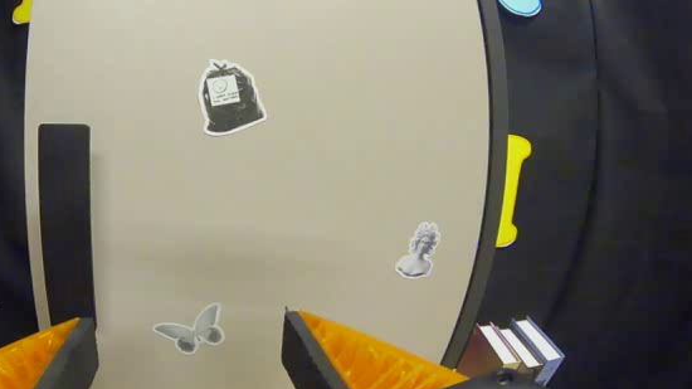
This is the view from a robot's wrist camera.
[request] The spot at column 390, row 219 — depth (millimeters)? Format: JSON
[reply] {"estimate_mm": 331}
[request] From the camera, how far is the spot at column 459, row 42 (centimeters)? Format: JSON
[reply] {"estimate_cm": 31.7}
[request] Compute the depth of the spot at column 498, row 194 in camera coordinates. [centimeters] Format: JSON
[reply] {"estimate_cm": 33.8}
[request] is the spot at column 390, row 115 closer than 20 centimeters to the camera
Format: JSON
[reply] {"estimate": false}
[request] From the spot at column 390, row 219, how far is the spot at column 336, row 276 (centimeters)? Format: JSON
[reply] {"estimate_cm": 6.7}
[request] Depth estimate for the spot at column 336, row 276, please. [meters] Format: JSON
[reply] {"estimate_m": 0.331}
